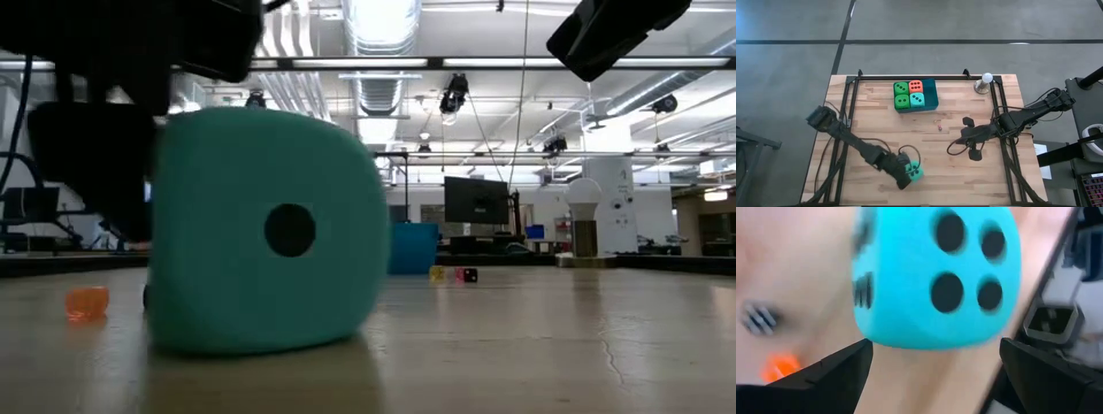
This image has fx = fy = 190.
Determine how far the end effector tips are from the die seen at (936, 275). Answer: About 4.8 cm
